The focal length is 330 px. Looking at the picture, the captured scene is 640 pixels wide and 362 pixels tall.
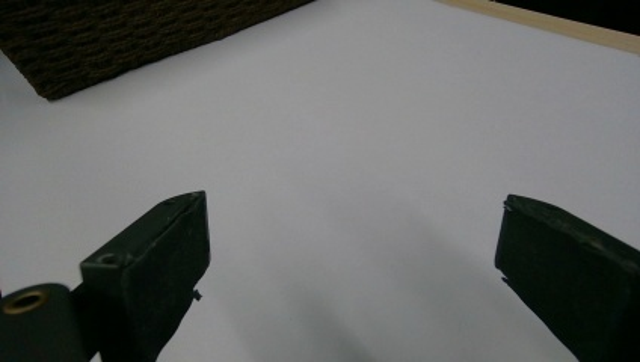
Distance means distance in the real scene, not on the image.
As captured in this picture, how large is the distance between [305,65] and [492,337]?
0.278 metres

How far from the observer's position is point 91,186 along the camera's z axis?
0.806 feet

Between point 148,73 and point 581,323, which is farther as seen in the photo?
point 148,73

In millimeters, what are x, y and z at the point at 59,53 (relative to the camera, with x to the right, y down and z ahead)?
(-244, -121, 307)

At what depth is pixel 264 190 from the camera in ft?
0.745

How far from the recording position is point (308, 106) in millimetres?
285

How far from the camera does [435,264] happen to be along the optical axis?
0.180 metres

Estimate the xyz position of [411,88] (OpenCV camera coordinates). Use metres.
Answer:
(0.082, -0.083, 0.289)

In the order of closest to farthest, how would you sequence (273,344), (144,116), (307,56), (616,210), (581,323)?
(581,323)
(273,344)
(616,210)
(144,116)
(307,56)

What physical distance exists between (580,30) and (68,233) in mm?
482

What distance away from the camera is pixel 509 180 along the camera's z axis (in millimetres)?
213

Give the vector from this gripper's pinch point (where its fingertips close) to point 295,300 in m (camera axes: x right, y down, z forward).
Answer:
(-0.022, 0.055, 0.062)

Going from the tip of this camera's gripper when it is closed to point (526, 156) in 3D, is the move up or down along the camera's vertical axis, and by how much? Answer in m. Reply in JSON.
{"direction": "up", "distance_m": 0.026}

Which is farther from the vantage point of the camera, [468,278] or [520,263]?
[468,278]

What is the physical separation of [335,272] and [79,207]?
19.0 centimetres

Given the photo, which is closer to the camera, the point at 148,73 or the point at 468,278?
the point at 468,278

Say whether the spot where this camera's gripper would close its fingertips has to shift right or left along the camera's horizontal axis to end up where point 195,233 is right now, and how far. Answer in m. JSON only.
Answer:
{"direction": "left", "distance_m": 0.041}

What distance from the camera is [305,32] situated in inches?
15.02

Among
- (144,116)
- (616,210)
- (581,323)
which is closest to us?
(581,323)

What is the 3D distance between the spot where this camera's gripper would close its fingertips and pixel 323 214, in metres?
0.098

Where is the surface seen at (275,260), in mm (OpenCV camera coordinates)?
(-25, 46, 192)

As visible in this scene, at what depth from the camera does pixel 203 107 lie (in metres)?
0.299

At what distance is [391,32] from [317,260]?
0.934ft

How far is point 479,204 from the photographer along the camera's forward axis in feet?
0.666

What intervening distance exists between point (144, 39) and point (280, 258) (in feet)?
0.966

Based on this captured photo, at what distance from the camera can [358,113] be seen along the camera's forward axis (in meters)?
0.273

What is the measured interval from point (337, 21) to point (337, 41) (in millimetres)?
49
